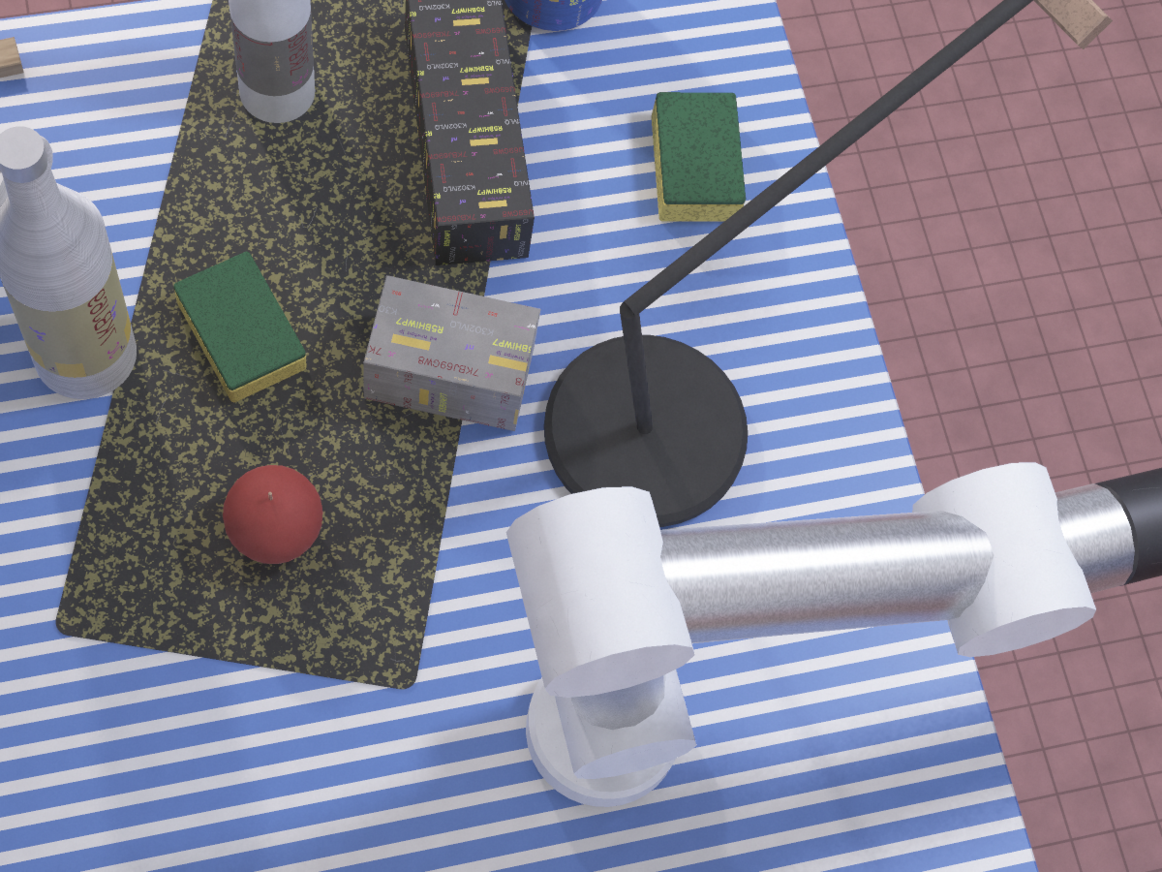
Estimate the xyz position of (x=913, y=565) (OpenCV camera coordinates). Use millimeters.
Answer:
(188, 73, 1122)

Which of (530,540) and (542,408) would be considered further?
(542,408)

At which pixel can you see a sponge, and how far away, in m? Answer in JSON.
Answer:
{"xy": [697, 156], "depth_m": 1.565}

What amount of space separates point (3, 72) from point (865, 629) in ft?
2.617

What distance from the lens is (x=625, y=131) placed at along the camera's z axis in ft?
5.274

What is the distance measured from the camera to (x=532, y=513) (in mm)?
1071

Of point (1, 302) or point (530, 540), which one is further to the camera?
point (1, 302)

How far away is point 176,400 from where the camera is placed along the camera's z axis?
1.481 meters

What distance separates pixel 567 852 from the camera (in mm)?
1384

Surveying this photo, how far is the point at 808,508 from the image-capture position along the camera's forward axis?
1.499 meters

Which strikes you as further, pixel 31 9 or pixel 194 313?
pixel 31 9

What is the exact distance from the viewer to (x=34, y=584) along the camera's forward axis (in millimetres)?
1419

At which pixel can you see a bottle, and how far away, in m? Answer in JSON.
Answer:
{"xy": [61, 275], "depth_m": 1.299}

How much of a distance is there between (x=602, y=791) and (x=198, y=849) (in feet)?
0.917

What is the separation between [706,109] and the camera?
1.582 meters

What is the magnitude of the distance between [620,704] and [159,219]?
1.909 feet

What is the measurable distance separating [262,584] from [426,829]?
0.700 feet

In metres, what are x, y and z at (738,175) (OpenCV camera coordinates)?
(0.124, -0.205, 1.562)

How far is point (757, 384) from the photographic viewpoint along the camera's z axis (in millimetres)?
1534
